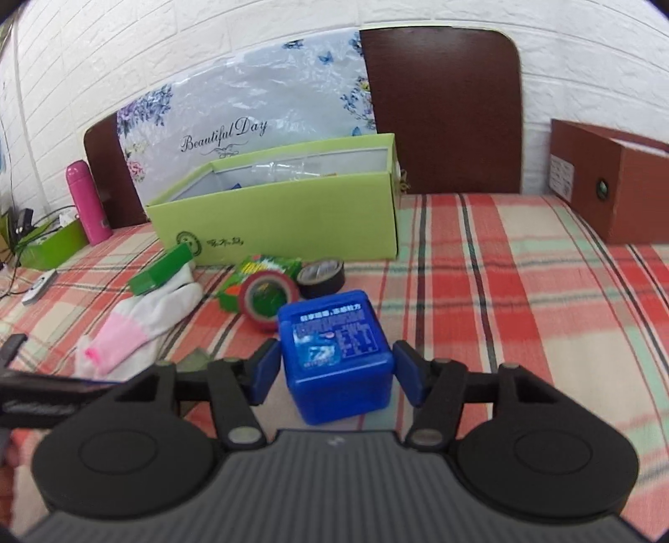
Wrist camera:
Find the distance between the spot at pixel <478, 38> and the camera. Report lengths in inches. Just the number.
11.3
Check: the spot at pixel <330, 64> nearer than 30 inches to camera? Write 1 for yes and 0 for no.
1
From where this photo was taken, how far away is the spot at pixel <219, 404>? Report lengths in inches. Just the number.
2.7
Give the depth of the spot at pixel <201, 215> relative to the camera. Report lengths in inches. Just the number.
11.8
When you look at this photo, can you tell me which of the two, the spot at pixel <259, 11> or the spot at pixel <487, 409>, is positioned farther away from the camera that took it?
spot at pixel <259, 11>
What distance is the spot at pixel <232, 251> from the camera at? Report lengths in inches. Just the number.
12.7
